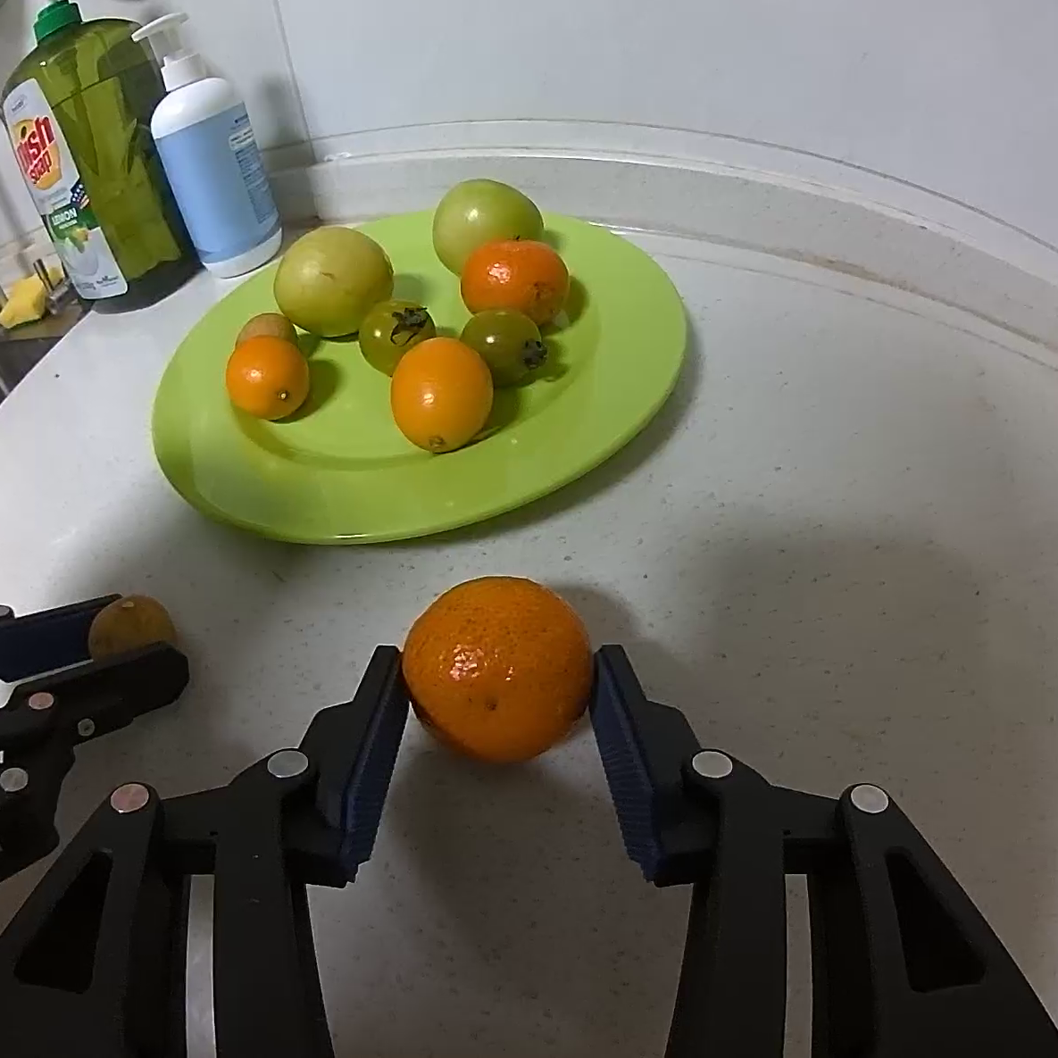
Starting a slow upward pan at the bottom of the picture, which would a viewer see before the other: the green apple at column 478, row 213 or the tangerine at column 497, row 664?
the tangerine
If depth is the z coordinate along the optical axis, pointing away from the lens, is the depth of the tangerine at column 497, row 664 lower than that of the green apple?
yes
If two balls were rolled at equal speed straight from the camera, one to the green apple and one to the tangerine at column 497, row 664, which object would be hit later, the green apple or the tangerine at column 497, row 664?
the green apple
